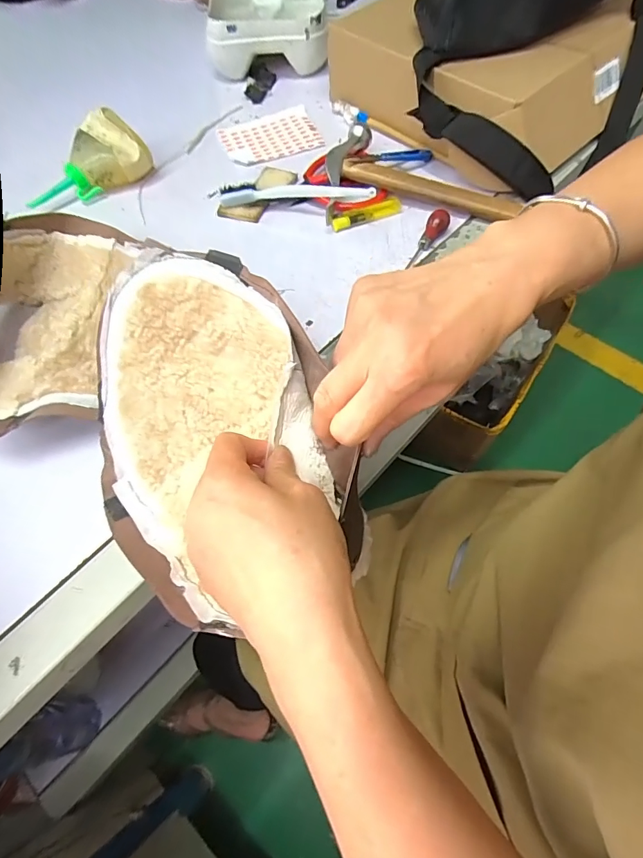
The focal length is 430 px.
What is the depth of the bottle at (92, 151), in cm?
47.3
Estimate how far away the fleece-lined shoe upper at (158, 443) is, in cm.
30.5
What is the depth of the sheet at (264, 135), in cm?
53.4
